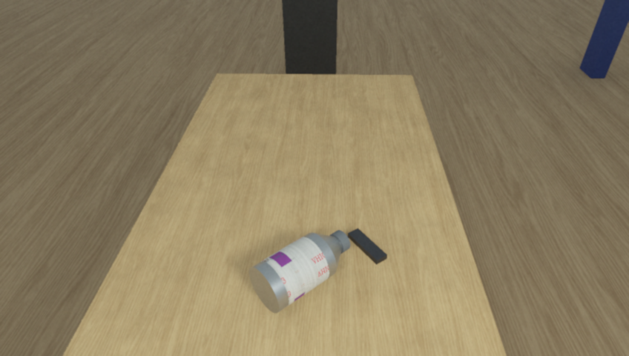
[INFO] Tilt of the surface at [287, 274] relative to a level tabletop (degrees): 34°
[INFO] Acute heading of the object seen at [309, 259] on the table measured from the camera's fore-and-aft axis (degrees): 50°
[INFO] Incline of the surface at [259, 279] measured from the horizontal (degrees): 90°
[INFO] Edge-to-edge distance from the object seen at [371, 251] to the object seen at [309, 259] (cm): 3.0 cm
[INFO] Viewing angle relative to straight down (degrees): 53°
